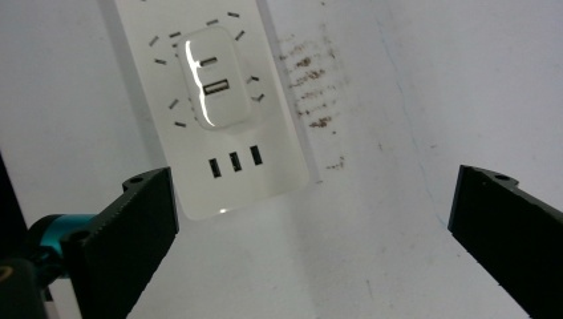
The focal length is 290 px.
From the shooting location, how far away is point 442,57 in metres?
0.207

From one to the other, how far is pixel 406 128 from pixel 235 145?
0.125 meters

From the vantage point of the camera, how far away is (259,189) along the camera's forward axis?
18.3cm

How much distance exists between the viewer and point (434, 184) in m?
0.213

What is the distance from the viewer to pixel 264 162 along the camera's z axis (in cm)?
18.2

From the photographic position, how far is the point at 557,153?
209mm

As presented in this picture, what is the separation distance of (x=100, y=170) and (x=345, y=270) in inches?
7.89

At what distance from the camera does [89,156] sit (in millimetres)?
216

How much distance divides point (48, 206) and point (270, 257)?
0.174 meters

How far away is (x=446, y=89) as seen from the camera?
208mm

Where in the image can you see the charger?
(213, 81)

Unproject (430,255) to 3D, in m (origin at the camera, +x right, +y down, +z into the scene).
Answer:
(0.114, 0.072, 0.216)

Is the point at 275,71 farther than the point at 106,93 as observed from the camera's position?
No

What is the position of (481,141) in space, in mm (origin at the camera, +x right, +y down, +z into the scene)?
(148, -14, 210)

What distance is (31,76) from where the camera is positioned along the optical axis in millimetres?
213

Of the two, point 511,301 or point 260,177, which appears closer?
point 260,177

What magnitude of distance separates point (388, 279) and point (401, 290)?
1.3cm
